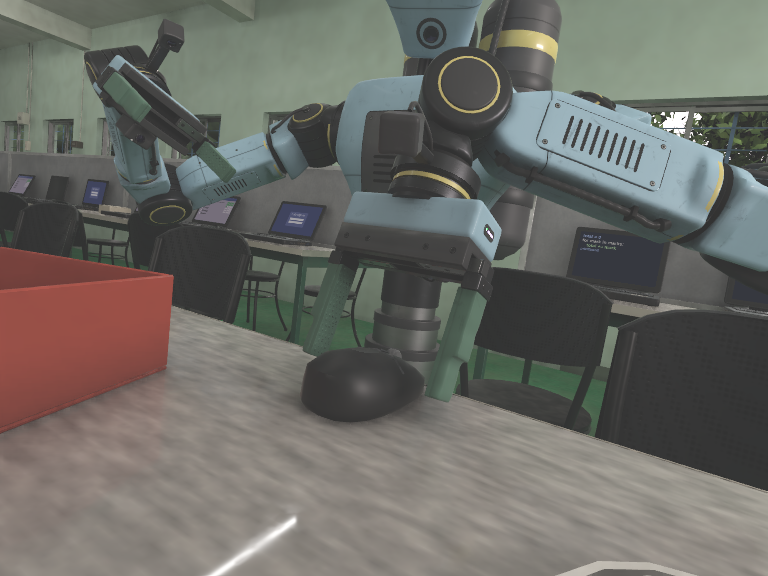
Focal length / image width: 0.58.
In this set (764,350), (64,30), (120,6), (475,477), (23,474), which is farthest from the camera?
(64,30)

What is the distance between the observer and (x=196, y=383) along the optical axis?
1.026 feet

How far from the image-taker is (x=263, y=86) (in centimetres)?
514.9

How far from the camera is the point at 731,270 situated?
37.8 cm

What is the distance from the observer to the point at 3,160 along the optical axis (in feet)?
15.575

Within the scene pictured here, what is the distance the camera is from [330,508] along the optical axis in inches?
7.61

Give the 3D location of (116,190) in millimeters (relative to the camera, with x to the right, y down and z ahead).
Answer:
(-2167, -790, 3674)

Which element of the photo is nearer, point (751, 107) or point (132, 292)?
point (132, 292)

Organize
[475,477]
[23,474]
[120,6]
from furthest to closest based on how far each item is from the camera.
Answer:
1. [120,6]
2. [475,477]
3. [23,474]

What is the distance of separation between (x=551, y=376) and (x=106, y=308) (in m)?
3.473

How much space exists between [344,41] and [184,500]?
5.077 meters

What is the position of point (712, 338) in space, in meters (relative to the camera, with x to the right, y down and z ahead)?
(0.431, 0.066, 0.596)

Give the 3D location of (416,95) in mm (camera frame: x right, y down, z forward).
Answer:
(49, -292, 689)

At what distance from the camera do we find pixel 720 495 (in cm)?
25.1

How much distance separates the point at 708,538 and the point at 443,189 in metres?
0.240

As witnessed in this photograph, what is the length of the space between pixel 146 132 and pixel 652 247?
1.723 meters

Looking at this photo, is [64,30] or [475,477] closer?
[475,477]

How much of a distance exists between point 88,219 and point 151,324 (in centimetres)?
340.3

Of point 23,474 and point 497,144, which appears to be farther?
point 497,144

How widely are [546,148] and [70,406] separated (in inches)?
13.73

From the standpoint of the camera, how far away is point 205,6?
561.0cm

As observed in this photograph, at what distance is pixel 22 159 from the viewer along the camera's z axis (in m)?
4.521

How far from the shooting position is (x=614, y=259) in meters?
1.743
